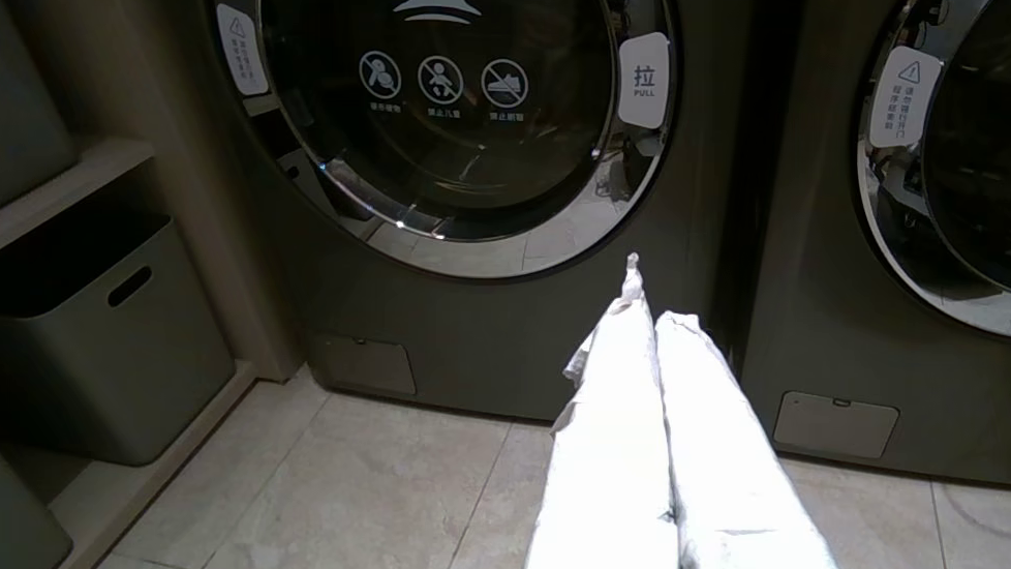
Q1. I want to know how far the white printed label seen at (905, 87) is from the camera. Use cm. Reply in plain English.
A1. It's roughly 68.0 centimetres from the lens.

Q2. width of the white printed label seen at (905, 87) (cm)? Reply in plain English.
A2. I'd put it at 5.7 centimetres.

